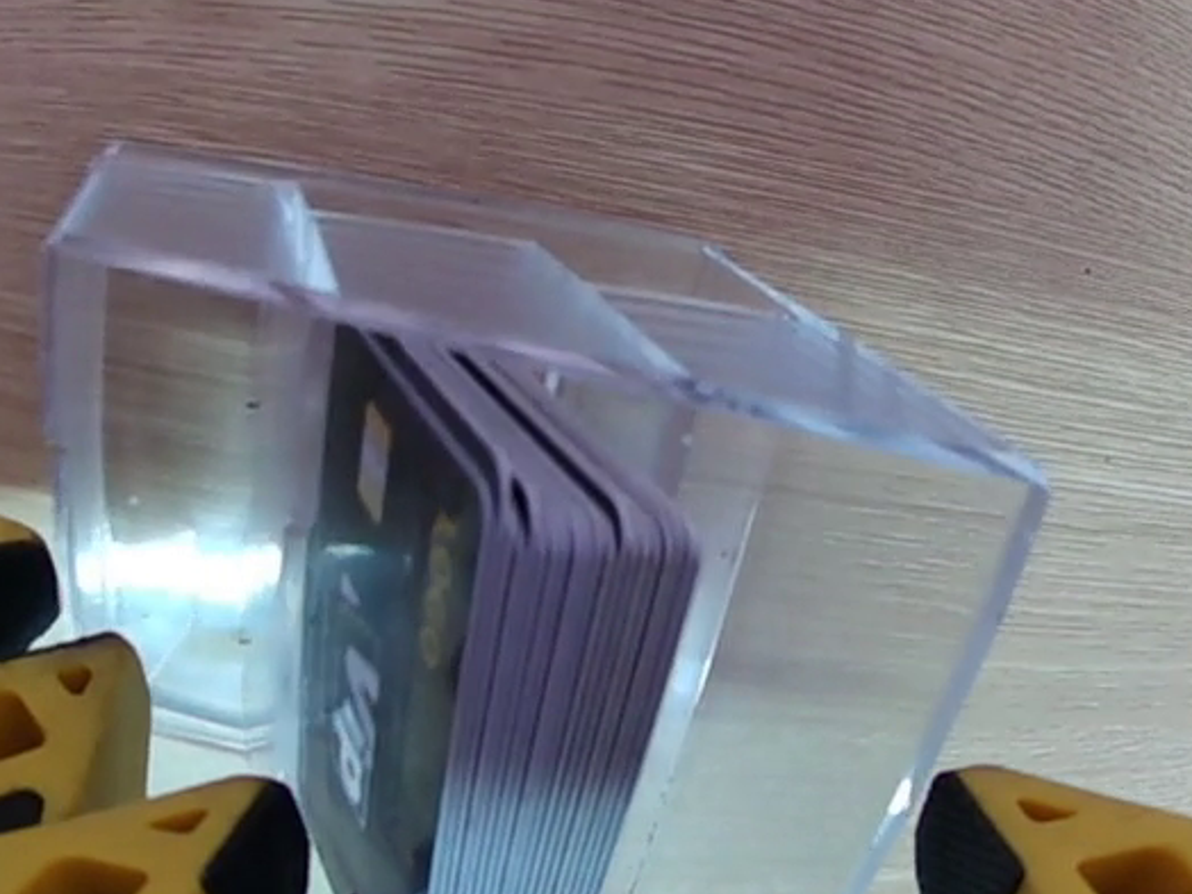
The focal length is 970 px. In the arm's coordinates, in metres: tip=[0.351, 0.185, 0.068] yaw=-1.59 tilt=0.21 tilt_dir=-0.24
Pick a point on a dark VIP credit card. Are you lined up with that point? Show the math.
Dark VIP credit card: at (401, 508)
Going straight down, the gripper lands at: (627, 830)
Offset right in the picture ≈ -0.021 m
Offset up in the picture ≈ 0.034 m
Picture right, in the arm's axes = (cos(yaw), sin(yaw)) = (cos(-1.59), sin(-1.59)) = (-0.019, -1.000)
Picture up, in the arm's axes = (-sin(yaw), cos(yaw)) = (1.000, -0.019)
Move = offset right × picture right + offset up × picture up = -0.021 × (-0.019, -1.000) + 0.034 × (1.000, -0.019) = (0.034, 0.020) m
New position = tip + move = (0.351, 0.185) + (0.034, 0.020) = (0.385, 0.205) m
Distance to move = √(0.034² + 0.020²) = 0.039 m
Lined up (within 0.02 m)? 0.039 ≥ 0.02, so no
